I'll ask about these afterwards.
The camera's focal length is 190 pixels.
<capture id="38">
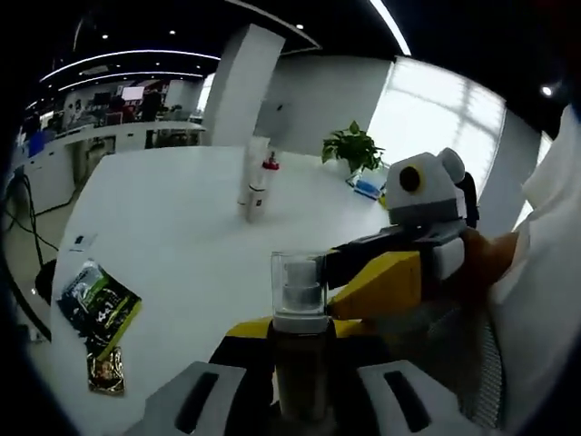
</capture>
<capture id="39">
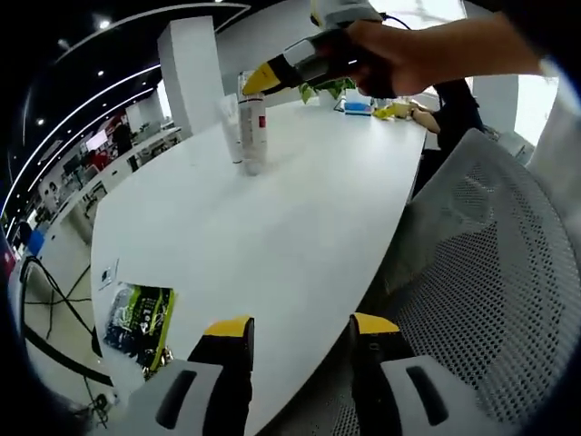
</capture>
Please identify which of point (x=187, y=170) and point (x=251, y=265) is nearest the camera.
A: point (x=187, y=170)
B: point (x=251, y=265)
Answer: B
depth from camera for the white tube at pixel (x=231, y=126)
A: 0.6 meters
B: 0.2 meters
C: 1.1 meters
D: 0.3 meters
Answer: D
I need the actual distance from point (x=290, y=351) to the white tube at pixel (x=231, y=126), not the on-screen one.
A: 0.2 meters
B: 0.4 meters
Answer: B
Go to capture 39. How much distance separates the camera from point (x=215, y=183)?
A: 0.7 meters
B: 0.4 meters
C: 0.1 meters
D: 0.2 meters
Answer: B
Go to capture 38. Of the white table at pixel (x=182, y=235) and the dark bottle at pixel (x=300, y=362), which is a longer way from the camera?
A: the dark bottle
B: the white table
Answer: B
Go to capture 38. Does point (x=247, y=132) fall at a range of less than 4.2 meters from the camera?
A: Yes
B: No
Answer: A
